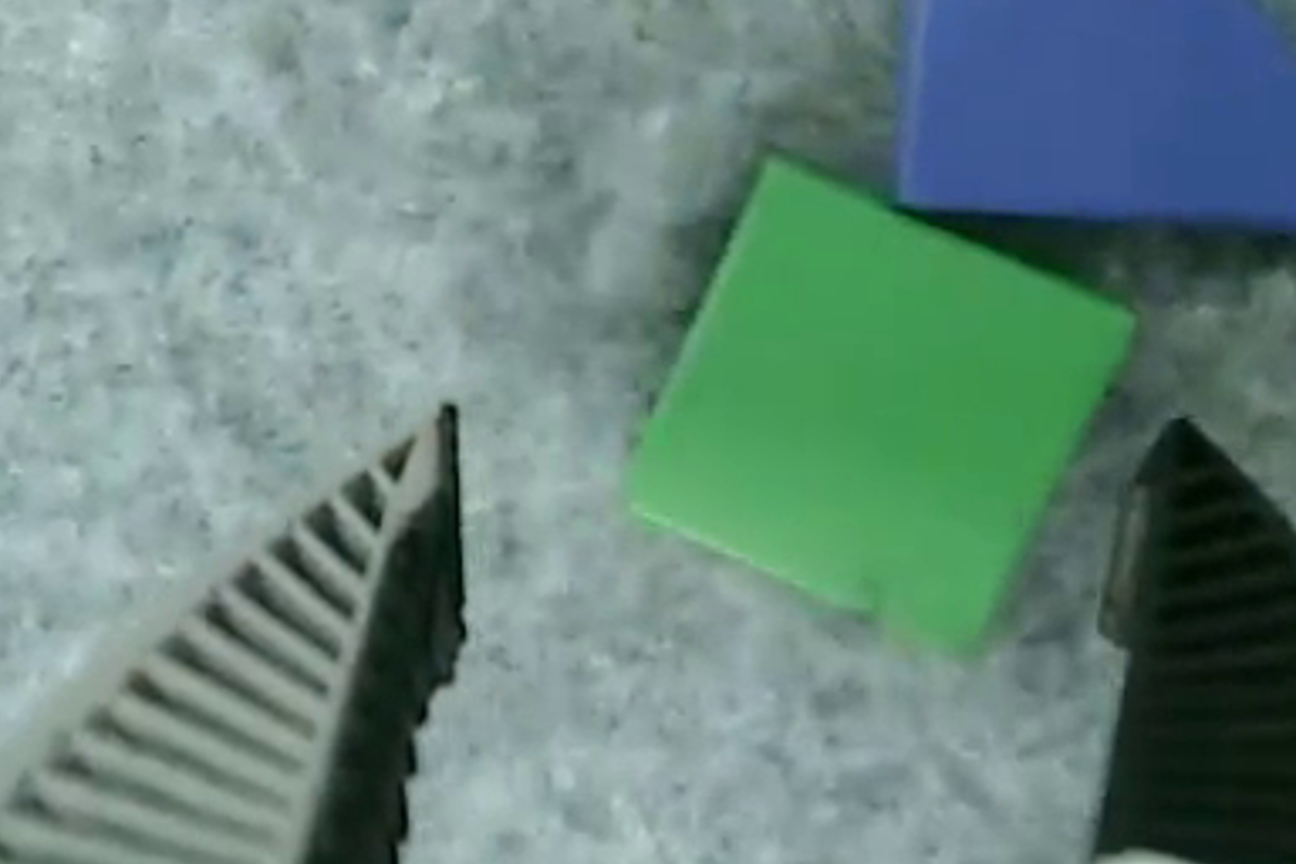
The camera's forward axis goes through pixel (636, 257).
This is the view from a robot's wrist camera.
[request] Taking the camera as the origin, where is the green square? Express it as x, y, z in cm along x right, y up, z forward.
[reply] [2.2, -1.3, 13.7]
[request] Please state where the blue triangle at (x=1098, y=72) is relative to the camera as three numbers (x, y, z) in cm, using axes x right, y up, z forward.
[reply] [4.0, 1.6, 13.2]
